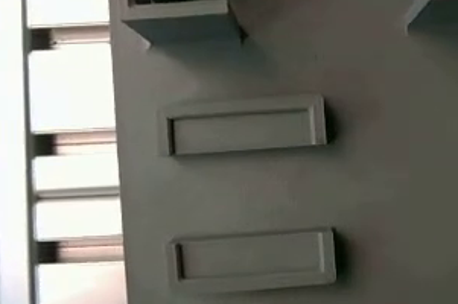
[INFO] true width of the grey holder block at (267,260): 1.9 centimeters.
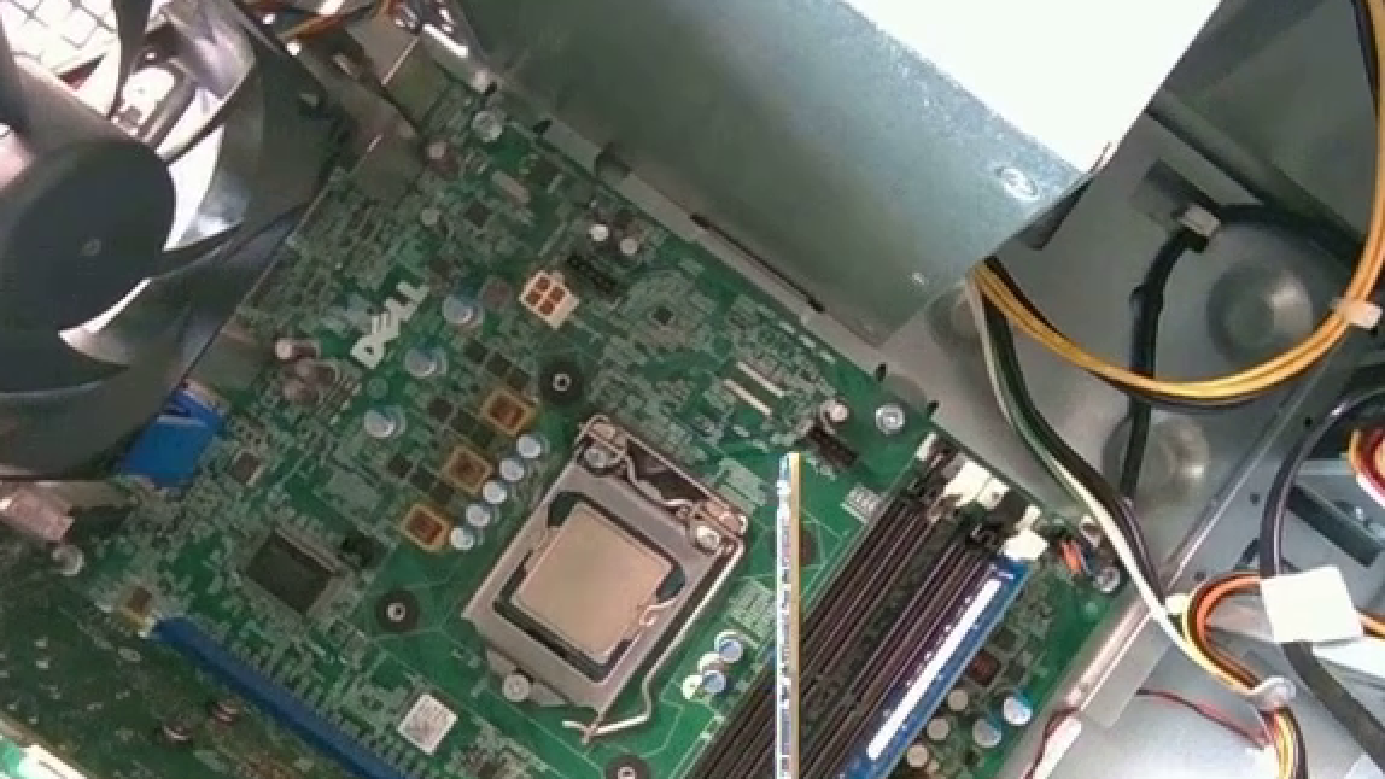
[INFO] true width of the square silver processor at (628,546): 5.0 centimeters.
